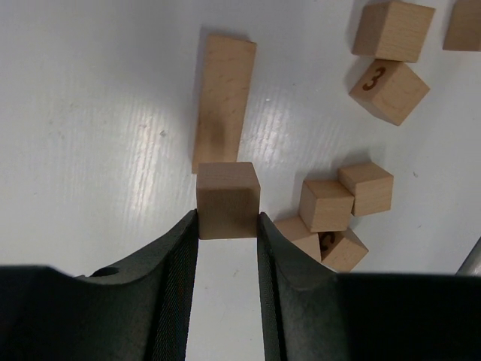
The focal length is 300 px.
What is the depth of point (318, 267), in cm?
8.1
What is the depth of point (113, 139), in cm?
20.0
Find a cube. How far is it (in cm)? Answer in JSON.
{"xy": [228, 189], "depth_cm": 13.3}
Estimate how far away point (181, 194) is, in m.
0.23
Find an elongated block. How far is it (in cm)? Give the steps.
Location: (229, 56)
Opposite edges: (200, 103), (245, 110)
Span in pixels = √((245 - 200)² + (110 - 103)²) = 46 px
Actual span ≈ 2.9 cm
Distance = focal length × actual span / span in pixels = 300 × 2.9 / 46 = 18.9 cm
